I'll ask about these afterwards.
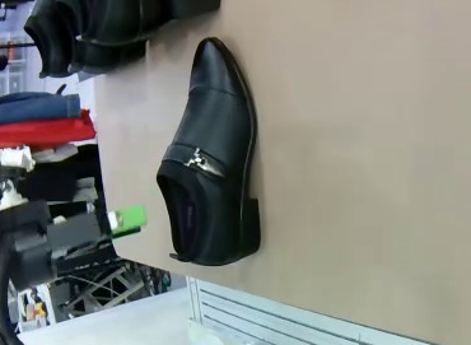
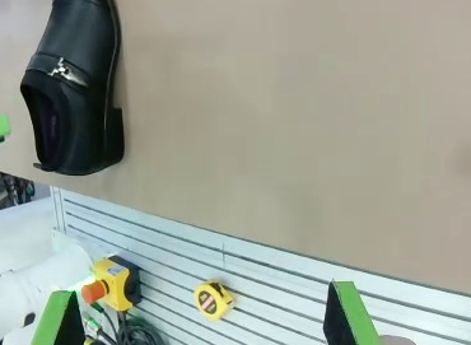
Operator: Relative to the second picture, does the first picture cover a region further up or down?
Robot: up
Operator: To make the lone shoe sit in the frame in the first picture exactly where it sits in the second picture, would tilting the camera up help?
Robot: no
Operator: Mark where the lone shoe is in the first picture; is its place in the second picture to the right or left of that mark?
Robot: left
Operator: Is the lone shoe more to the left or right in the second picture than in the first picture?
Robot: left
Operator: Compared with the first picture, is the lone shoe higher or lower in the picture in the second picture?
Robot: higher
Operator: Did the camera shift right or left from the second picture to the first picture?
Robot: left
